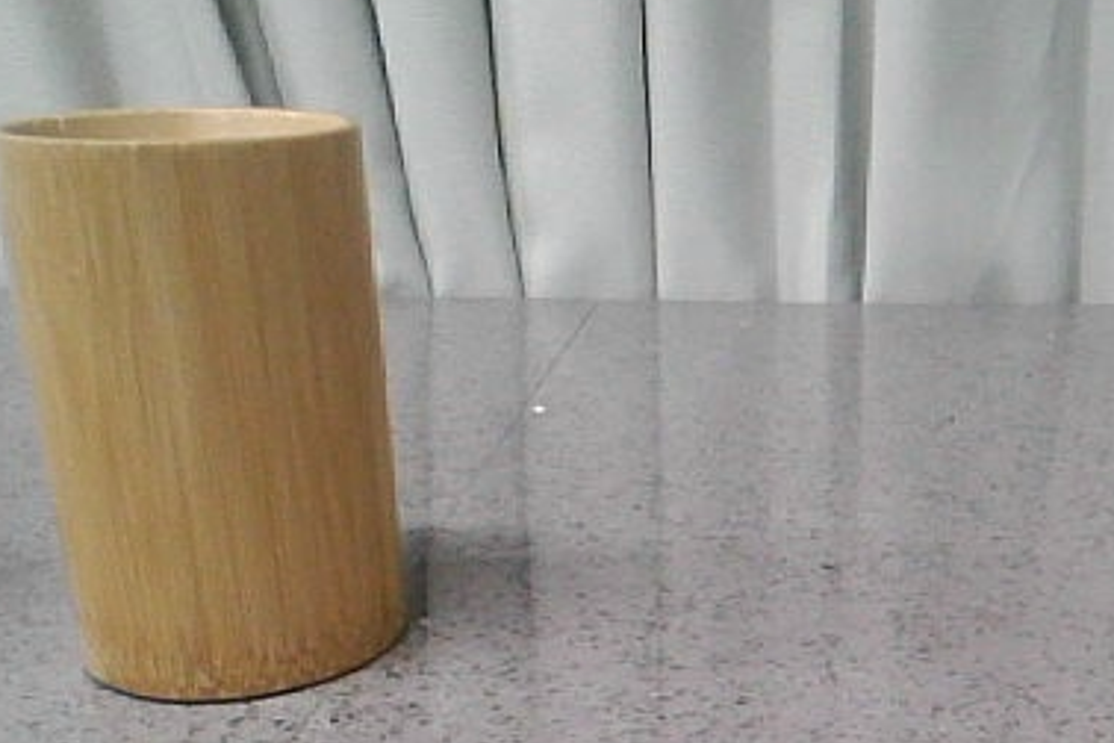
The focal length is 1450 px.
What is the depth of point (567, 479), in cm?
50.5
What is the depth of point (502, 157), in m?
0.752
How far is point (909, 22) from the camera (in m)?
0.702
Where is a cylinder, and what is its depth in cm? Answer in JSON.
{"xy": [207, 393], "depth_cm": 32.4}
